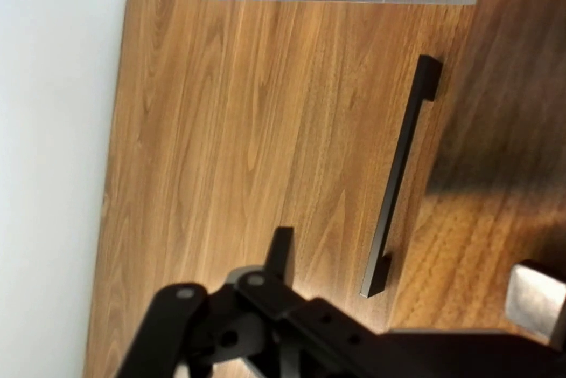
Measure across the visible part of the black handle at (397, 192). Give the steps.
Actual span ≈ 21.7 cm
Endpoints: (371, 296), (431, 57)
Span in the image = √((431 − 371)² + (296 − 57)²) = 246 px
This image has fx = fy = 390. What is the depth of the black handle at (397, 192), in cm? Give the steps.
Distance = focal length × actual span / span in the image = 390 × 21.7 / 246 = 34.4 cm
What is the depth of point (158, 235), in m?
0.600
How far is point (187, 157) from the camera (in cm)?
55.4
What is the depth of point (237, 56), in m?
0.494
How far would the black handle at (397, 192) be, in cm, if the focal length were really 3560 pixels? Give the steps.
Distance = focal length × actual span / span in the image = 3560 × 21.7 / 246 = 314.0 cm
